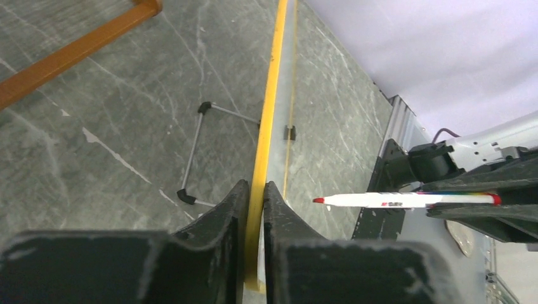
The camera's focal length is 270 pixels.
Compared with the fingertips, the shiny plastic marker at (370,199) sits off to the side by 71 millimetres to the right.
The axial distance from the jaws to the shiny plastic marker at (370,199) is 7 millimetres.
